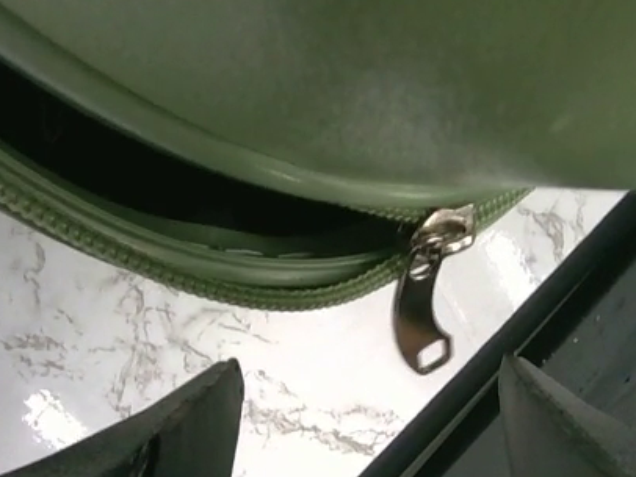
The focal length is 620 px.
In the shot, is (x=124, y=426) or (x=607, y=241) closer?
(x=124, y=426)

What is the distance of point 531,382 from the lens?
0.387 feet

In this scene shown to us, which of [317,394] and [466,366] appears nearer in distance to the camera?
[317,394]

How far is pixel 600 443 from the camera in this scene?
0.086 meters

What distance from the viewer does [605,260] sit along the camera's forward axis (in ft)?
1.100

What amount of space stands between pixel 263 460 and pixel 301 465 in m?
0.018

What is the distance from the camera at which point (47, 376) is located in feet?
0.670

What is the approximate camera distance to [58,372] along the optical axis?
8.10 inches

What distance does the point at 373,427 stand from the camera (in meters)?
0.271

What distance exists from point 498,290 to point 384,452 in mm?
96

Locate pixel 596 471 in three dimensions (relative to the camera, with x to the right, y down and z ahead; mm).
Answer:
(38, 32, 78)

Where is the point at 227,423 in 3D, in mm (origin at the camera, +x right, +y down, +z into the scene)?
(-19, 40, 132)

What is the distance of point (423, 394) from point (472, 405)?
35 millimetres

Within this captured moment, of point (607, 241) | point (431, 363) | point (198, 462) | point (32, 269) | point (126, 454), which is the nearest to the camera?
point (126, 454)

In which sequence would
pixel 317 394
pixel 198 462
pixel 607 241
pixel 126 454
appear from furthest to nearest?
pixel 607 241, pixel 317 394, pixel 198 462, pixel 126 454

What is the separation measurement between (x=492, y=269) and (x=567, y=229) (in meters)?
0.054

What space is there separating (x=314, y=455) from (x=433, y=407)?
0.065 meters

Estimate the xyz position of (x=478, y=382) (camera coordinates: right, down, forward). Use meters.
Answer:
(0.081, 0.073, 0.299)

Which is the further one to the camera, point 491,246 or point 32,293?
point 491,246

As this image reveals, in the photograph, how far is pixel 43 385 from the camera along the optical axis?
0.670 ft

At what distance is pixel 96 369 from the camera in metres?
0.211

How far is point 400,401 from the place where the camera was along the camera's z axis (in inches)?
10.87

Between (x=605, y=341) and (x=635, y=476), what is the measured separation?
0.295 metres
